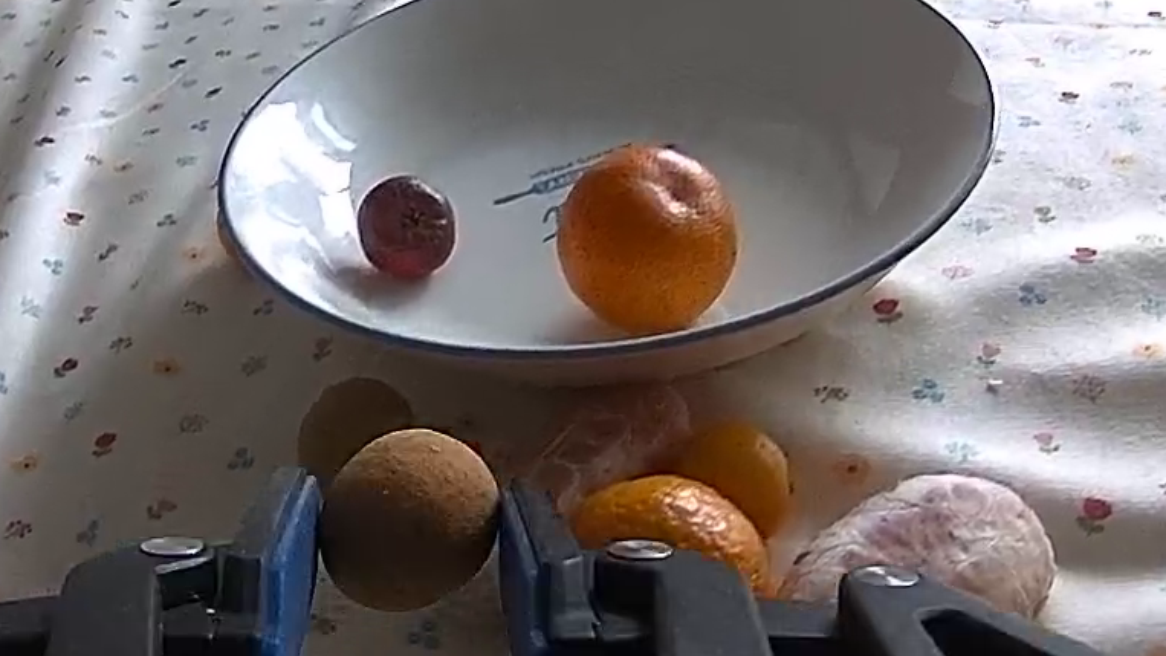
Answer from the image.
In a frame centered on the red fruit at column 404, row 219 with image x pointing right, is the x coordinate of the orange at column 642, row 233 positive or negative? Positive.
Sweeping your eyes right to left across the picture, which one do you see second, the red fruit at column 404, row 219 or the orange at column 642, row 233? The red fruit.
